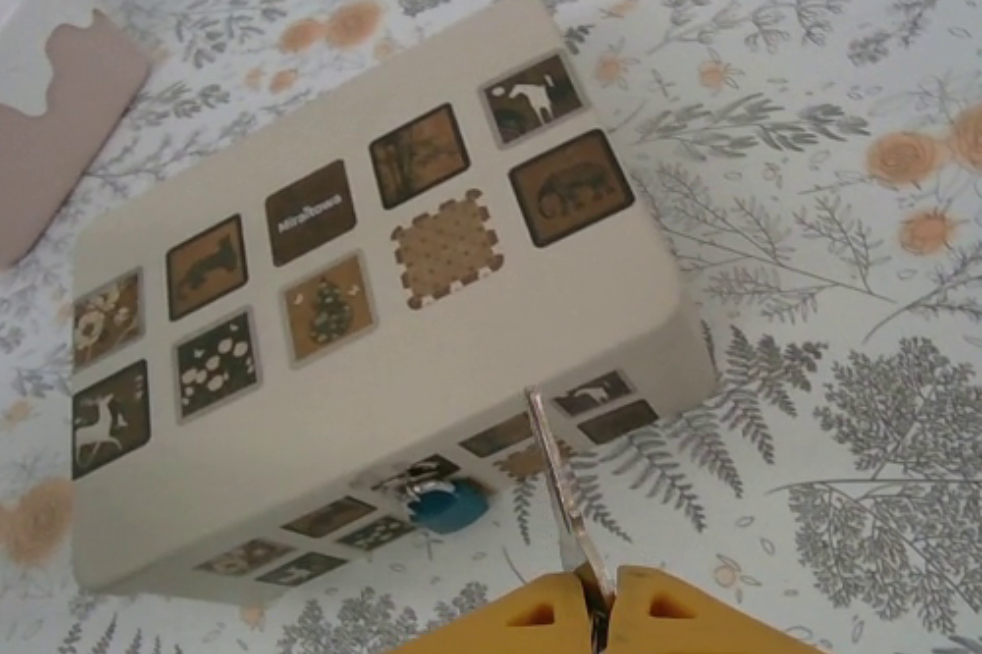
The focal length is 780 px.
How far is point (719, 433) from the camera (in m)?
0.314
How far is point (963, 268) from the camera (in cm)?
31.1
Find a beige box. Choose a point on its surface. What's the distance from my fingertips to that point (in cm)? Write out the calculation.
Where the fingertips would meet: pixel (599, 616), depth ~ 9.4 cm
Beige box: pixel (360, 299), depth ~ 28.8 cm
Ahead = object depth - fingertip depth = 28.8 - 9.4 = 19.4 cm
Right of the fingertips ~ -8.8 cm
Down from the fingertips ~ -4.7 cm
Straight-line distance = sqrt(ahead**2 + right**2 + down**2) = sqrt(19.4**2 + (-8.8)**2 + (-4.7)**2) = 21.8 cm
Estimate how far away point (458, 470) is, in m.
0.292
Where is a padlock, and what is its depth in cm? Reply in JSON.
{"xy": [440, 501], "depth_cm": 30.0}
